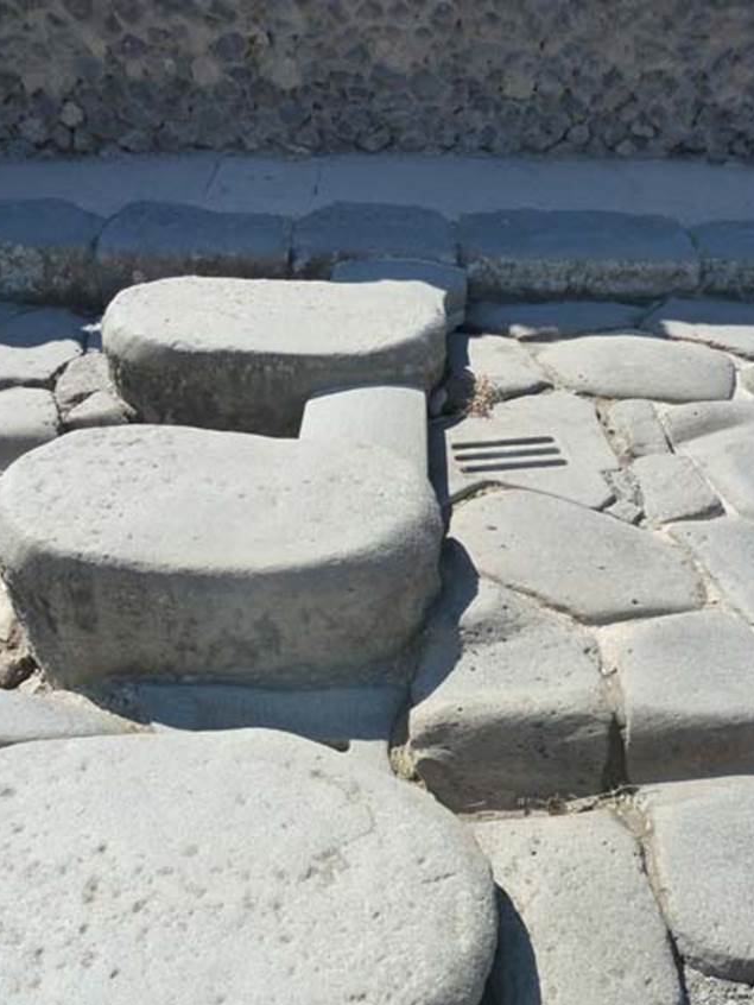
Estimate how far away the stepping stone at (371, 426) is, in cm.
293.0
